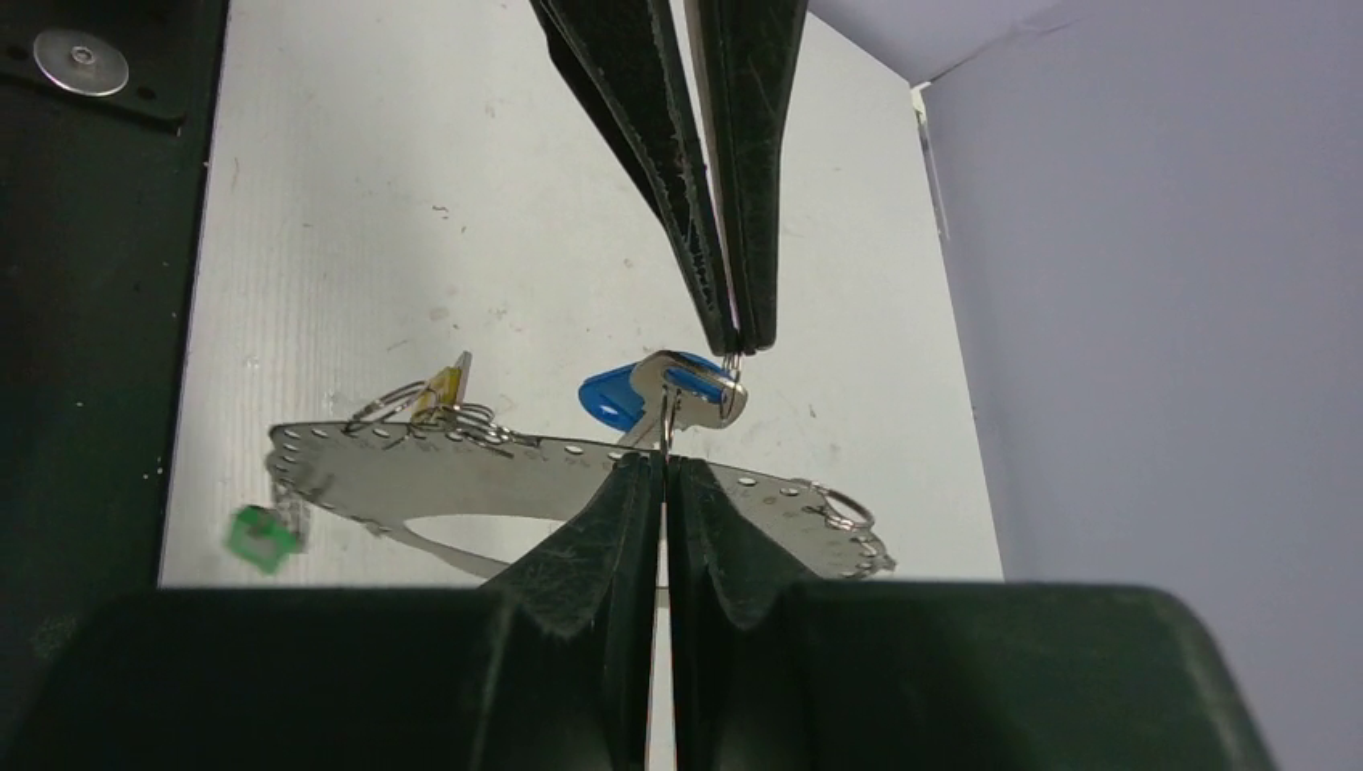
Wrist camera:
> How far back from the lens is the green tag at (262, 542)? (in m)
0.287 meters
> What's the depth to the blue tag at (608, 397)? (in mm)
159 millimeters
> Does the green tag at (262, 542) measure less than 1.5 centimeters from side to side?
nope
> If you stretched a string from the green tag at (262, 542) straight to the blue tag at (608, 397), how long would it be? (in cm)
21.2 centimeters
